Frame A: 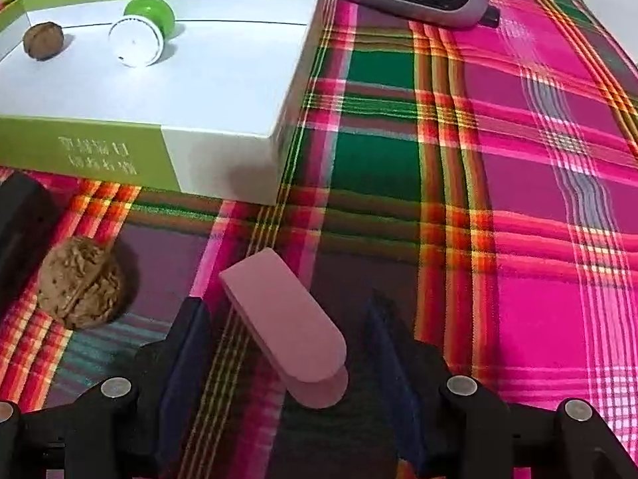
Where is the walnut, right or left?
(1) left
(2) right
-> 1
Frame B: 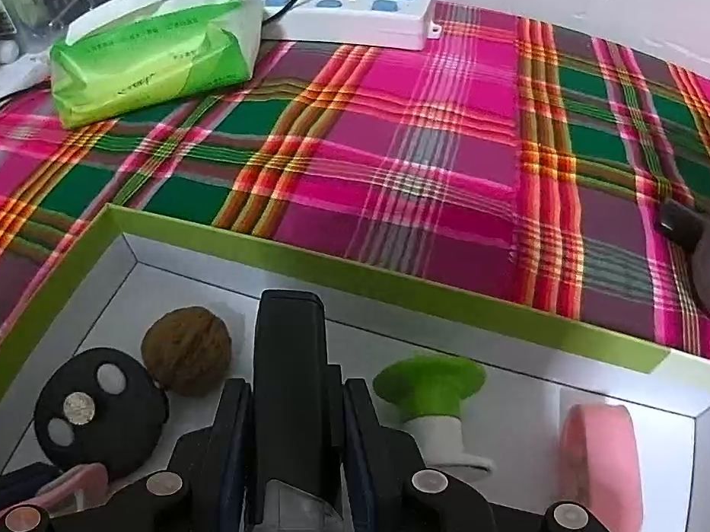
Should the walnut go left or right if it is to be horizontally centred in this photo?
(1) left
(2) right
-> 2
